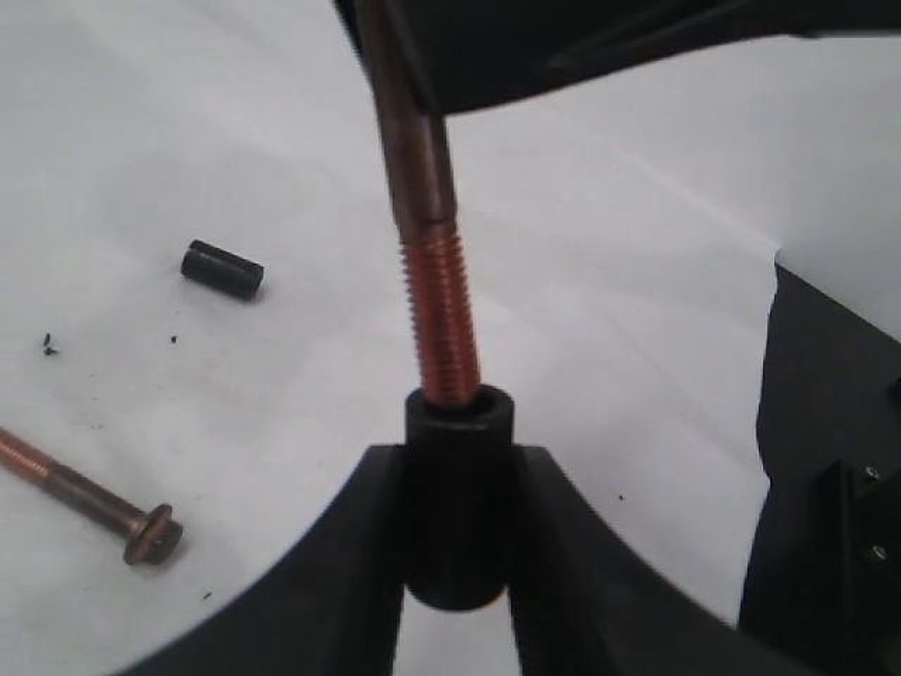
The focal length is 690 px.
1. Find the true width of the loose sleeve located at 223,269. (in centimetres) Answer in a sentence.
The breadth of the loose sleeve located at 223,269 is about 2 cm.
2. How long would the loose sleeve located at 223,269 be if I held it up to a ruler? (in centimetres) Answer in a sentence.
Physically, the loose sleeve located at 223,269 is about 4 cm in length.
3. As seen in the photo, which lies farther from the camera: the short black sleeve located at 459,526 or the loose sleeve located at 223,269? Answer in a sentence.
Out of the short black sleeve located at 459,526 and the loose sleeve located at 223,269, the one further from the camera is the loose sleeve.
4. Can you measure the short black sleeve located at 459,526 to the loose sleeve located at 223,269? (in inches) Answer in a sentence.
The actual distance between the short black sleeve located at 459,526 and the loose sleeve located at 223,269 is close to 10 in.
